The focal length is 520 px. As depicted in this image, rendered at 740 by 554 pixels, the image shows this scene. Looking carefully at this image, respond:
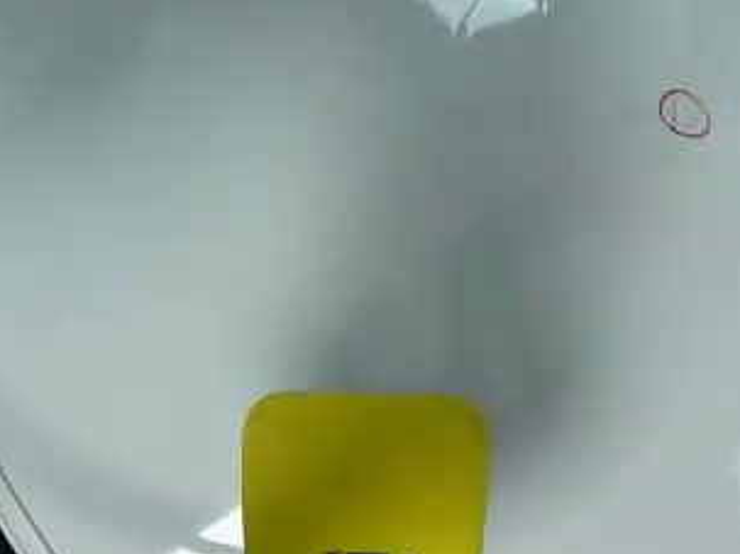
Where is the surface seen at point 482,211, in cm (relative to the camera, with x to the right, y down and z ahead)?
(4.2, -2.6, 18.9)

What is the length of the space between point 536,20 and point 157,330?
0.211 metres

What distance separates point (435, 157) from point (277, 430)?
135 millimetres

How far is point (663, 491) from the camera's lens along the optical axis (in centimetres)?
17.1

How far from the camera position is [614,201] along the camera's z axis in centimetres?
19.4

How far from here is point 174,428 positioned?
167mm

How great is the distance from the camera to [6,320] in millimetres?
172

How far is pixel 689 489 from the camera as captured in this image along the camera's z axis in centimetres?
17.2

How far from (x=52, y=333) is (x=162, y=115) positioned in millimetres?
97

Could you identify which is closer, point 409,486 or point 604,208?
point 409,486

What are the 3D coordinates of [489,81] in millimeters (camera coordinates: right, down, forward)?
(49, -84, 202)

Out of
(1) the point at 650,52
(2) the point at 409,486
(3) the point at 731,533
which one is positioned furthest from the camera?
(1) the point at 650,52

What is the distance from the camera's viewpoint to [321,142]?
0.192 meters

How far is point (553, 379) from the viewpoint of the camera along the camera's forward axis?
0.583 feet

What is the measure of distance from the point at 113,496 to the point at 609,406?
19.1cm

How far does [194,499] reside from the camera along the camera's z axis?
16.2 cm

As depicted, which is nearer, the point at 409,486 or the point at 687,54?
the point at 409,486
